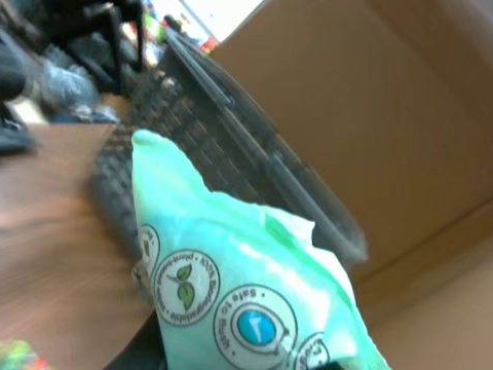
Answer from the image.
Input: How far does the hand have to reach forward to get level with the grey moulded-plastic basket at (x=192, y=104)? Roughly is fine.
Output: 38 cm.
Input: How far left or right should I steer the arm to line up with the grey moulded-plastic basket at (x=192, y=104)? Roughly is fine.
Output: Left 5 cm.
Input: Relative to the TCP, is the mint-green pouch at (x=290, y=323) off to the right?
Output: Yes.
